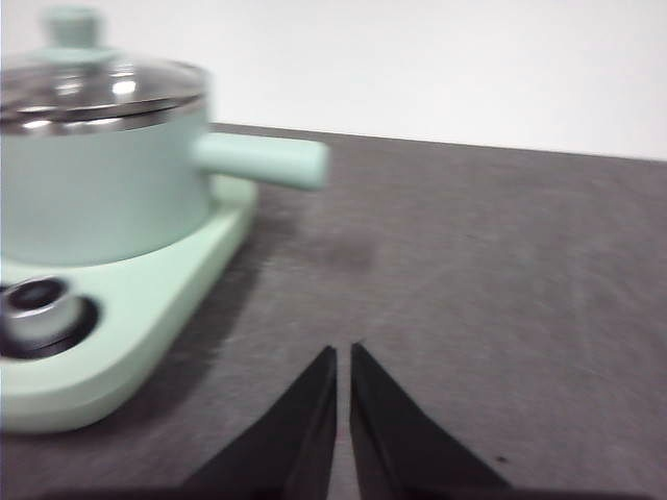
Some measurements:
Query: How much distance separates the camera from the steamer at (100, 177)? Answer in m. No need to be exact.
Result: It's roughly 0.26 metres from the lens.
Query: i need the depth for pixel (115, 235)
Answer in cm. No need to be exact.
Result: Looks like 28 centimetres.
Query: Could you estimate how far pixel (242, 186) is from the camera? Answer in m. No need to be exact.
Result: 0.38 metres.
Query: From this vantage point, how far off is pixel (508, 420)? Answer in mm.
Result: Maybe 266 millimetres.
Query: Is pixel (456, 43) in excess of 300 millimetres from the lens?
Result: yes
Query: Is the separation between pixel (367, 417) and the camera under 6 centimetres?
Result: no
